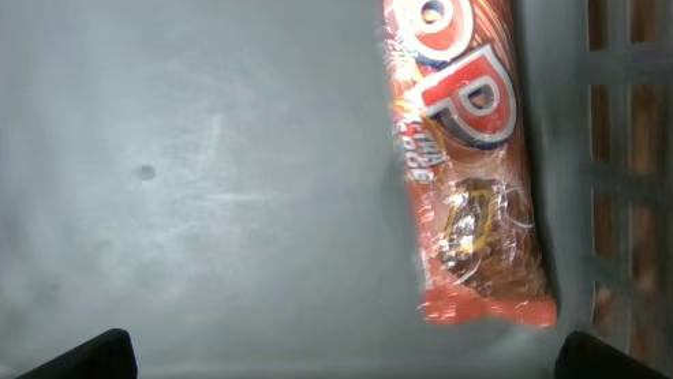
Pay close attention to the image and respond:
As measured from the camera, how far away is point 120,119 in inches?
7.60

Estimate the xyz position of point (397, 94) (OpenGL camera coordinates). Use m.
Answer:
(0.023, 0.035, -0.166)

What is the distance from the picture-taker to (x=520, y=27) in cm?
16.2

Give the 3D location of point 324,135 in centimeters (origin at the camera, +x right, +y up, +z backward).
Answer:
(-0.5, 2.2, -18.0)

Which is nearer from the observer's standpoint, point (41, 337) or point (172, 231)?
point (172, 231)

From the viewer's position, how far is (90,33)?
187 millimetres

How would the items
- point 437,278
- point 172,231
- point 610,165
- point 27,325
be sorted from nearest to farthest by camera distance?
point 610,165 < point 437,278 < point 172,231 < point 27,325

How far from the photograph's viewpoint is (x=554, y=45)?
0.16 meters

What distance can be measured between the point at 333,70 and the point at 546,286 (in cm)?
12.1

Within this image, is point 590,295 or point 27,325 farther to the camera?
point 27,325

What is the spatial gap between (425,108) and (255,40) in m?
0.07

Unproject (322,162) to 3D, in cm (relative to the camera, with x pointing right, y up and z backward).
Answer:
(-0.6, 1.1, -18.2)

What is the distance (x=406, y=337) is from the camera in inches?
7.54

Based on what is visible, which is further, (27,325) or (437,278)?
(27,325)

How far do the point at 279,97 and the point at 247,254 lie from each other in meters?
0.07

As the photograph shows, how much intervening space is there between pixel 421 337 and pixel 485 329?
0.089ft

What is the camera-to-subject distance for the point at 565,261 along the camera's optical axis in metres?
0.17

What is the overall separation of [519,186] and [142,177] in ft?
0.52

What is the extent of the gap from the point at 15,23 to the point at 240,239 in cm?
13.4

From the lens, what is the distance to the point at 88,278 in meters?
0.21

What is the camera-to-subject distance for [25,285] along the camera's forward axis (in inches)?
8.69

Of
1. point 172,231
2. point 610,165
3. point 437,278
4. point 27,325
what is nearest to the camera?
point 610,165

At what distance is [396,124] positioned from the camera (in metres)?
0.17
